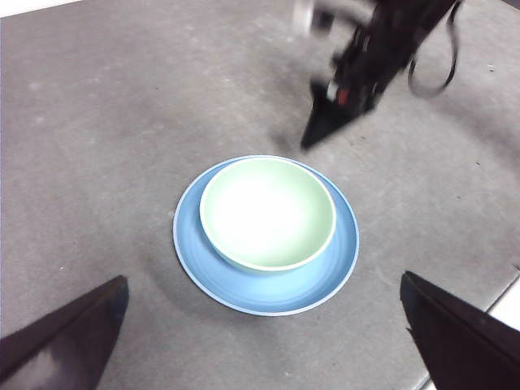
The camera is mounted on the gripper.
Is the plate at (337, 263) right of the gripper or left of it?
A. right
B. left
A. right

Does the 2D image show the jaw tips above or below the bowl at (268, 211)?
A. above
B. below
B. below

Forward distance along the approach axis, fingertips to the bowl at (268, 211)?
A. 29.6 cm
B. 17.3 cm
A. 29.6 cm

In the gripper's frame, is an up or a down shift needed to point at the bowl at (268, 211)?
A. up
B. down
B. down

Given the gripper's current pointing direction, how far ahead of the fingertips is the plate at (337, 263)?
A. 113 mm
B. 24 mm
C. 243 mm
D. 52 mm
C. 243 mm

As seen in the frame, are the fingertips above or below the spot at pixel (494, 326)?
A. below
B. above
B. above

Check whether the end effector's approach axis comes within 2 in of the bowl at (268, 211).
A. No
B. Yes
A. No

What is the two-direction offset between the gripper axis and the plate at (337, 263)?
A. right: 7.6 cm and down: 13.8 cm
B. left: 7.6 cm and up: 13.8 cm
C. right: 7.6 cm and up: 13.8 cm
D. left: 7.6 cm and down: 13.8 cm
A. right: 7.6 cm and down: 13.8 cm

